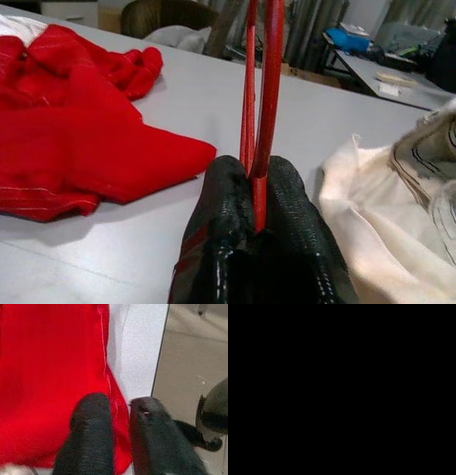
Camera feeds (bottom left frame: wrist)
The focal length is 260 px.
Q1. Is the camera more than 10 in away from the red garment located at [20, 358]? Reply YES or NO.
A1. NO.

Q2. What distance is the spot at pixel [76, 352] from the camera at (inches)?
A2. Around 8.5 in.

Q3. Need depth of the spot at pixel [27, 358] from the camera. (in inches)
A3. Around 7.9 in.

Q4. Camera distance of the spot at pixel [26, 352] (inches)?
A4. Around 8.0 in.

